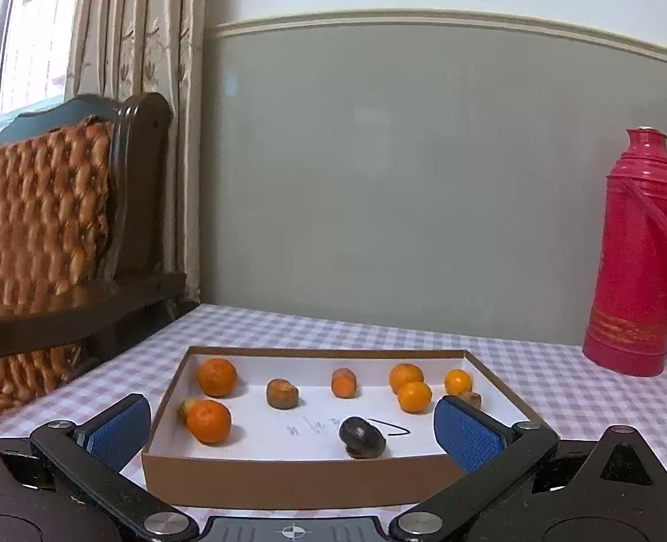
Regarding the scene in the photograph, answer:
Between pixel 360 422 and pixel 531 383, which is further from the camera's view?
pixel 531 383

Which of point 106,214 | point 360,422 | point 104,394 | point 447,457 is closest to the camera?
point 447,457

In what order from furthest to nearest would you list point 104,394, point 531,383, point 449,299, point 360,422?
point 449,299 → point 531,383 → point 104,394 → point 360,422

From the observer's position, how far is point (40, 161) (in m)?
0.675

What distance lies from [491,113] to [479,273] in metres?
0.275

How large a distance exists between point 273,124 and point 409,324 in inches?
17.13

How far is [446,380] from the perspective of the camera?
1.573ft

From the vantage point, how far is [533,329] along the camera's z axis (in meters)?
0.705

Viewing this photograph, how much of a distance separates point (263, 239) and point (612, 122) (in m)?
0.682

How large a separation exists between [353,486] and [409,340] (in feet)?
1.328

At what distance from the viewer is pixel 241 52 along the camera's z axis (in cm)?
74.6

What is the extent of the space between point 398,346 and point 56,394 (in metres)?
0.469

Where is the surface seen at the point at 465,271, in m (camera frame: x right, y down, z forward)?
(0.226, -0.001, 0.720)

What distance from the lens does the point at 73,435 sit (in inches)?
3.26

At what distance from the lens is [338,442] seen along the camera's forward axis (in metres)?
0.371

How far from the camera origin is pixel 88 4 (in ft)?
2.296

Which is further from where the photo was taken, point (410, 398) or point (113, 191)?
point (113, 191)

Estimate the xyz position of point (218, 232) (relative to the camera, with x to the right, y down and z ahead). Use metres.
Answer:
(-0.221, -0.076, 0.815)

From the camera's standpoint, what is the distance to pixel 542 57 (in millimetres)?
627

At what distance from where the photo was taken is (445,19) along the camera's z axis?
0.653 m

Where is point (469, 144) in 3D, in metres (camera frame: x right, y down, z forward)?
(0.231, -0.214, 0.685)

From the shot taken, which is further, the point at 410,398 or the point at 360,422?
the point at 410,398

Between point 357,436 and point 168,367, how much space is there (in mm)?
283
